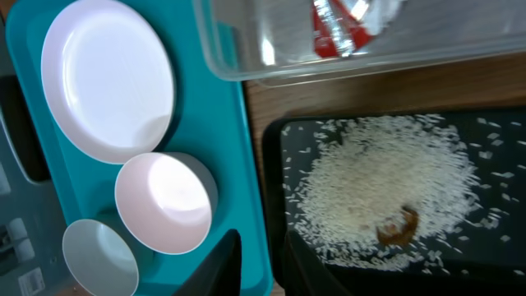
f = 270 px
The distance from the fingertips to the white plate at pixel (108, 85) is 12.3 in.
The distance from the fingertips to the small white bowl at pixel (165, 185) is 10.3 in.
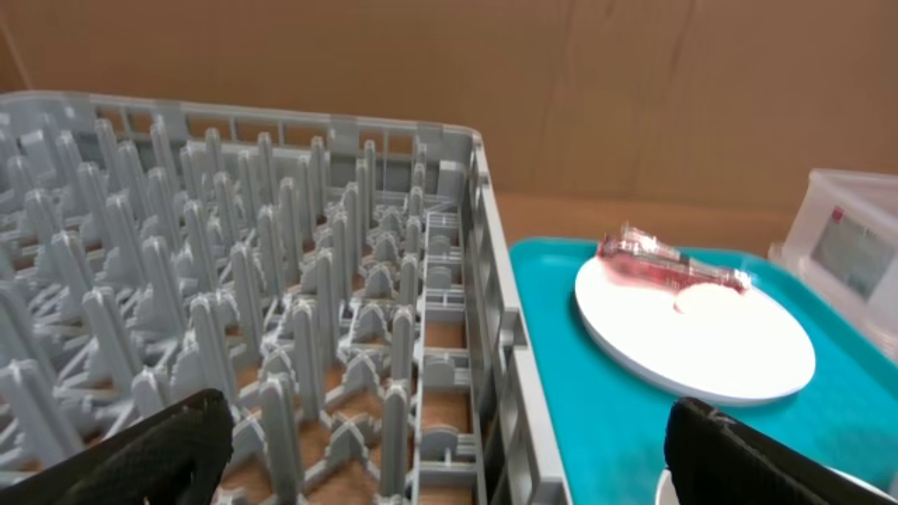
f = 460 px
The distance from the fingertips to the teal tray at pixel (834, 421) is 14.4 in.
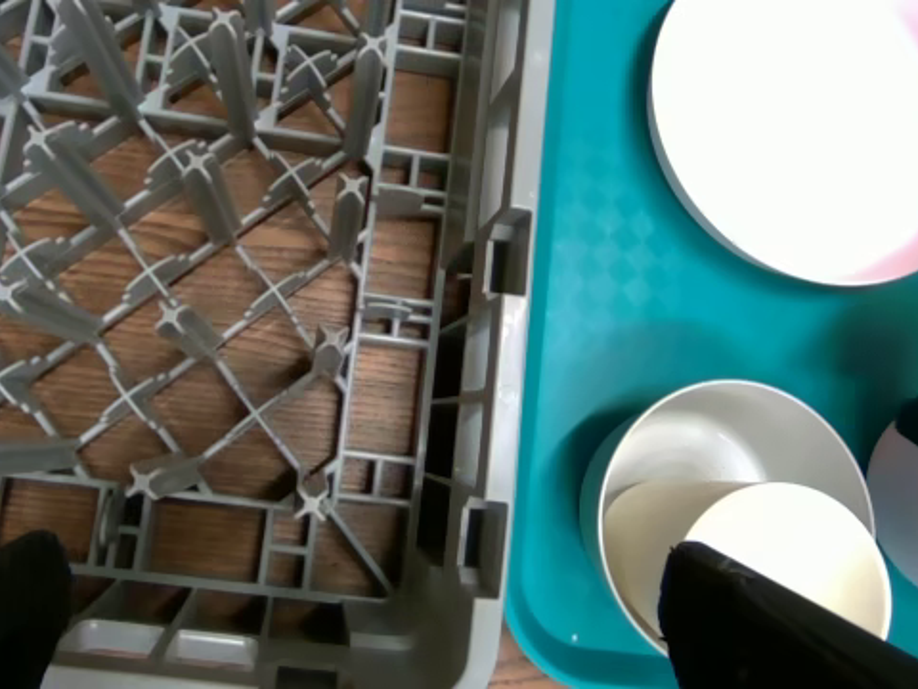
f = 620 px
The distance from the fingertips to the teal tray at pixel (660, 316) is 10.4 in.
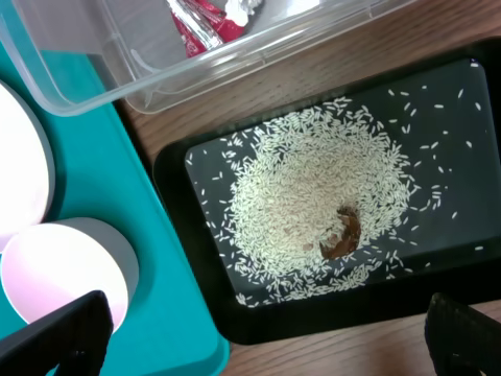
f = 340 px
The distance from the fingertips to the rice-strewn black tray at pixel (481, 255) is 10.5 in.
